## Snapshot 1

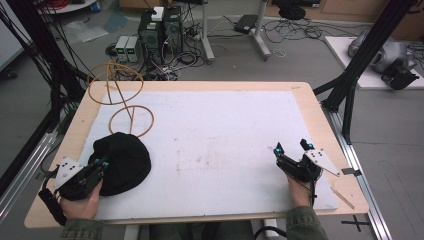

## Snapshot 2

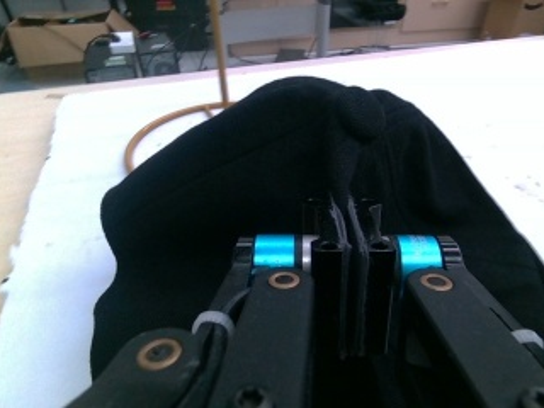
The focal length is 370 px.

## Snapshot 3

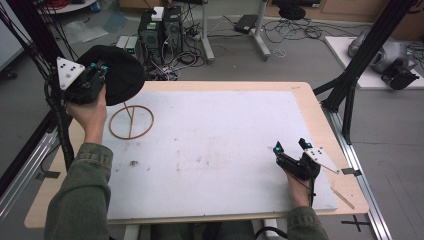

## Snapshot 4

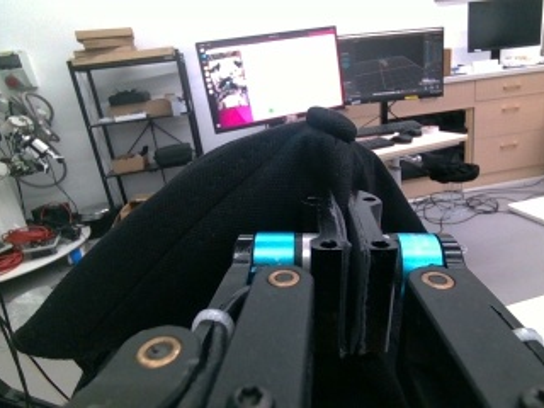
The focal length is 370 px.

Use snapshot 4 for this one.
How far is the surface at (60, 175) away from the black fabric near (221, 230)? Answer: 128.4 in
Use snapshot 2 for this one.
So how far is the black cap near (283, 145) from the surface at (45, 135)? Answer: 13.0 in
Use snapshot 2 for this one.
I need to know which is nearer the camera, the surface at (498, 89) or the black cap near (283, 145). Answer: the black cap near (283, 145)
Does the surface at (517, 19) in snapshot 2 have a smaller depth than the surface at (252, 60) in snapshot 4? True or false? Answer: false
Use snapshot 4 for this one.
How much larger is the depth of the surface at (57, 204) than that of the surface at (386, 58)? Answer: 42.8 in
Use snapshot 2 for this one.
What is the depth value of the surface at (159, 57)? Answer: 61.3 in
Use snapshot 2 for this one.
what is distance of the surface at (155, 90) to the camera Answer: 16.9 in
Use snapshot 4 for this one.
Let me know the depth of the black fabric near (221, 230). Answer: 5.1 in
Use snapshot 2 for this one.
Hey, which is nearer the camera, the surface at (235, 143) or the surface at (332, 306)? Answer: the surface at (332, 306)
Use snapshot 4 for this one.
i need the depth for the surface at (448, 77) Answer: 96.3 in
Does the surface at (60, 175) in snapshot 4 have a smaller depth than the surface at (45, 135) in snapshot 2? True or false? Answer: false
